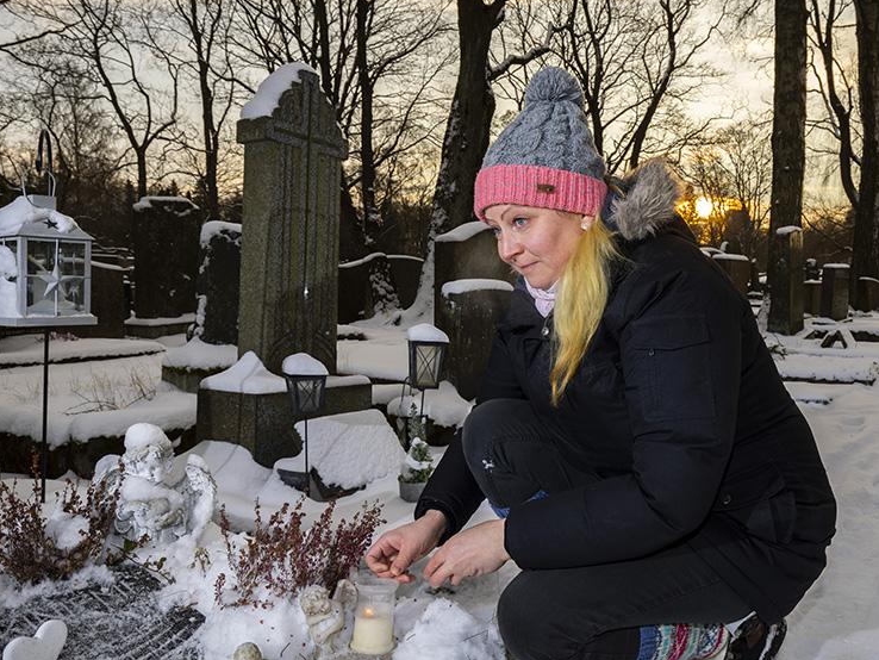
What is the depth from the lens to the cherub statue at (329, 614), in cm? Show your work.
Edges: (321, 586), (321, 657)
Actual size parallel to the image plane ≈ 20.5 cm
Apparent size = 657 - 586 = 71 px
Focal length ≈ 710 px
Depth = focal length × actual size / apparent size = 710 × 20.5 / 71 = 205.0 cm
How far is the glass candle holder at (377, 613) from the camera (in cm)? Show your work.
Edges: (378, 576), (371, 656)
Actual size parallel to the image plane ≈ 22.2 cm
Apparent size = √((378 - 371)² + (656 - 576)²) = 80 px
Depth = focal length × actual size / apparent size = 710 × 22.2 / 80 = 197.0 cm
